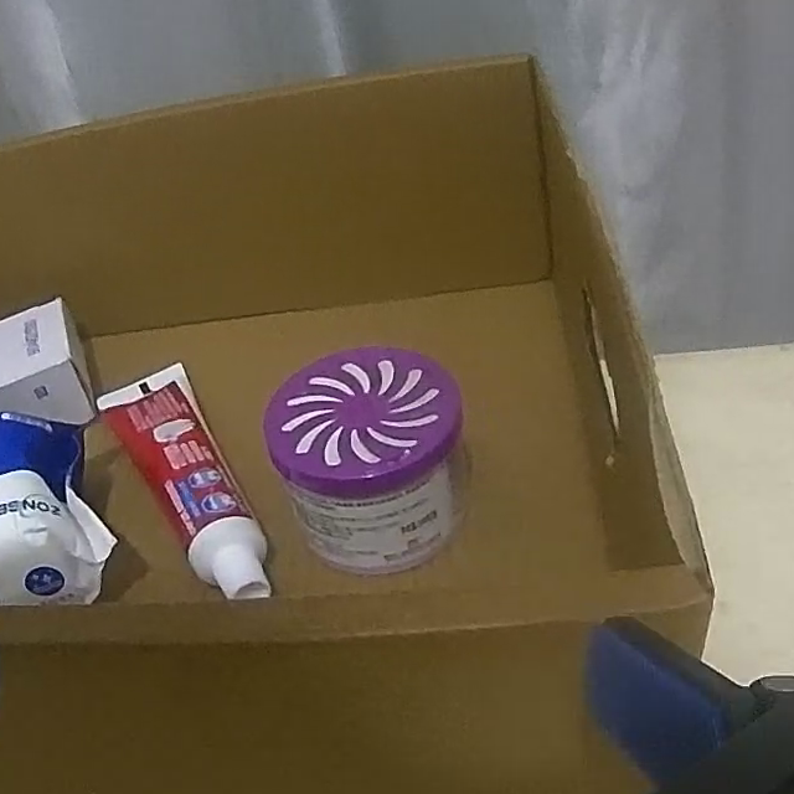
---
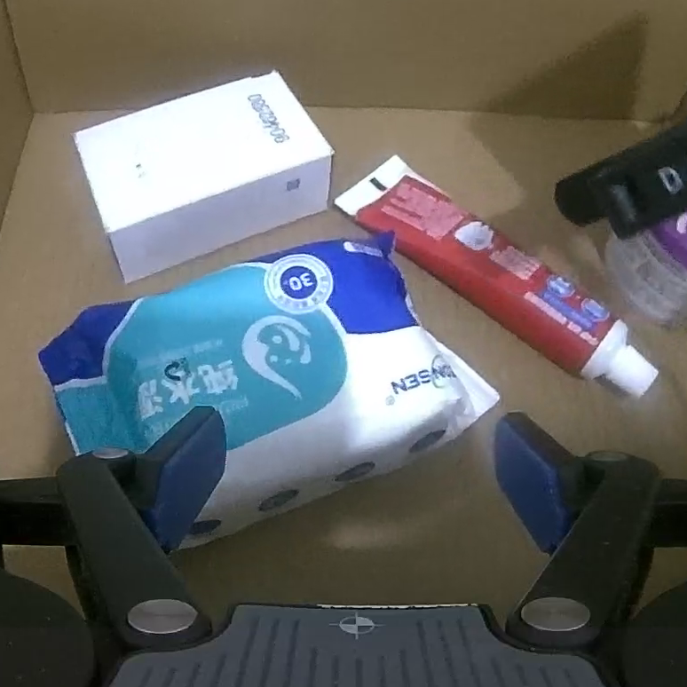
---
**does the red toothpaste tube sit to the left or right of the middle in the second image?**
right

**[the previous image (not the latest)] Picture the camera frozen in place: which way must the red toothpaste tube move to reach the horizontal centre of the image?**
right

